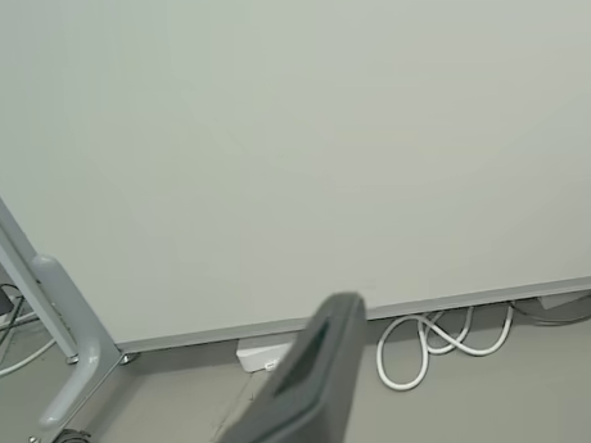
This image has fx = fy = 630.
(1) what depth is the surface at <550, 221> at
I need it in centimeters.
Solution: Roughly 72.6 centimeters.
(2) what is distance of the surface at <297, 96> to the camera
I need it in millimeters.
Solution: It's about 755 millimeters away.
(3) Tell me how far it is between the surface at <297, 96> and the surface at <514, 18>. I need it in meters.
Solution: roughly 0.257 meters
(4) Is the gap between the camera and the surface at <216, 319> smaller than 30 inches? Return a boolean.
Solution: False
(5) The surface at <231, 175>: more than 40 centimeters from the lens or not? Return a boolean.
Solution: True
